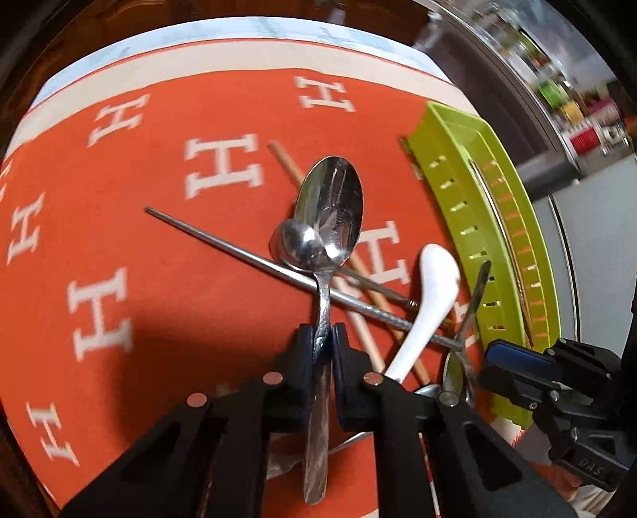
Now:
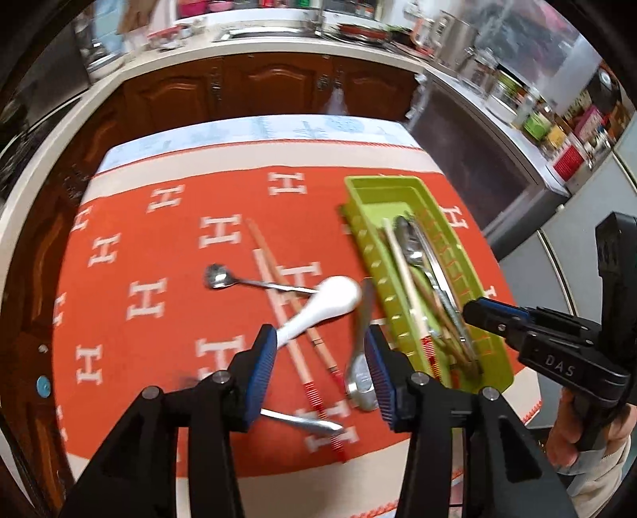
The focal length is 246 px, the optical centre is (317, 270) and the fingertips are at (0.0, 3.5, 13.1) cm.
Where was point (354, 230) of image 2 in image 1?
[429, 176]
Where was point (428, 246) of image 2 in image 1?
[495, 208]
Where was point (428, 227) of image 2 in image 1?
[491, 182]
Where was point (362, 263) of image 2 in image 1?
[444, 226]
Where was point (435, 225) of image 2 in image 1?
[504, 184]
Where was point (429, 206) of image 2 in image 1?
[499, 159]
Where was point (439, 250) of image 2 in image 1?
[506, 216]
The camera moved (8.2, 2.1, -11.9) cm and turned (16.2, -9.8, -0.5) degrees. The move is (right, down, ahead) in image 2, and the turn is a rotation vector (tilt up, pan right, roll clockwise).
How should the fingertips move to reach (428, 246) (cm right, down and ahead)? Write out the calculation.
Match in image 1: (495, 208)
Lens distortion: too large to triangulate
Depth by eye ~ 30.5 cm
Right of the camera ~ 15.0 cm
Down from the camera ~ -3.2 cm
From the fingertips = (right, down, depth) - fingertips = (15.0, -3.2, 30.5) - (0.0, 3.5, 13.1) = (15.0, -6.7, 17.4) cm
Would closing now pinch that exact spot? no
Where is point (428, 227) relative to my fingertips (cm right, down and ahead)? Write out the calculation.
Match in image 1: (491, 182)
Lens distortion: too large to triangulate
Depth by eye ~ 31.2 cm
Right of the camera ~ 15.4 cm
Down from the camera ~ -5.9 cm
From the fingertips = (right, down, depth) - fingertips = (15.4, -5.9, 31.2) - (0.0, 3.5, 13.1) = (15.4, -9.4, 18.1) cm
Would closing now pinch that exact spot? no
